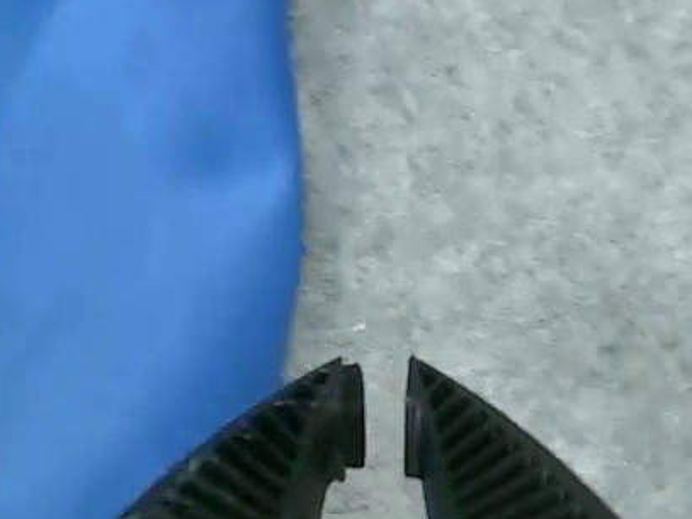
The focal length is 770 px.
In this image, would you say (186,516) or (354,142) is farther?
(354,142)

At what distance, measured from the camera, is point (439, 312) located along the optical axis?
21.0cm

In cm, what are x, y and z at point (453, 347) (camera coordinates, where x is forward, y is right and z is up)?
(21.3, 3.0, -2.5)

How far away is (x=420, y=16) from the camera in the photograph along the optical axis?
0.184 metres

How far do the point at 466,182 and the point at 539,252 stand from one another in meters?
0.028

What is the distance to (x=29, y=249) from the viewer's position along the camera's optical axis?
0.614 ft

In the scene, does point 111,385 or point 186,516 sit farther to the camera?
point 111,385

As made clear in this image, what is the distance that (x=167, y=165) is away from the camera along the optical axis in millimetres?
182

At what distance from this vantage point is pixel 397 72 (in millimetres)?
189

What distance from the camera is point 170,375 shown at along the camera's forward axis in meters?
0.188

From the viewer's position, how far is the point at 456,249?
0.203 metres

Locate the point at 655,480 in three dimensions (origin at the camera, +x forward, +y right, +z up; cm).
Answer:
(22.5, 9.3, -6.7)

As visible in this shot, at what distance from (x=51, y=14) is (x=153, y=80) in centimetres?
2.6

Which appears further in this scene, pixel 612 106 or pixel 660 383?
pixel 660 383

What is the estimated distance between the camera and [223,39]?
178 mm

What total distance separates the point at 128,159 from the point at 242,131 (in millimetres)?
26

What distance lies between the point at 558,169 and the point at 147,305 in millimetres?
107
